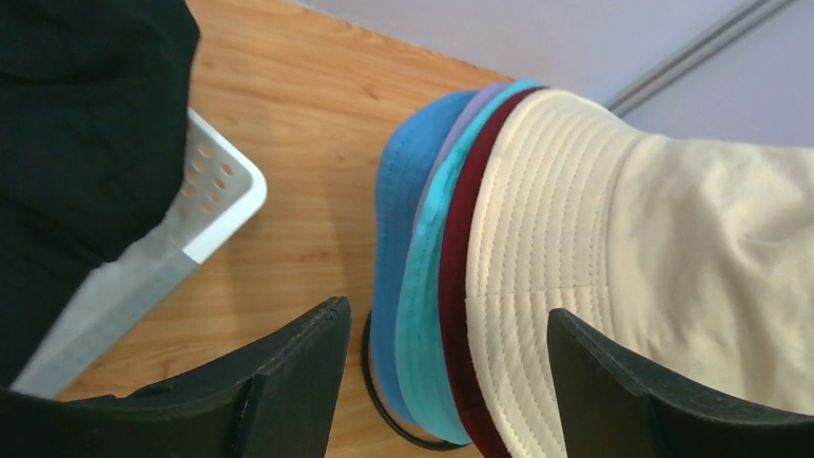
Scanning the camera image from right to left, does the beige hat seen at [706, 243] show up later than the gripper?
no
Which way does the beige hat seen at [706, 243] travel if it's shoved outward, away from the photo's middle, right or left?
right
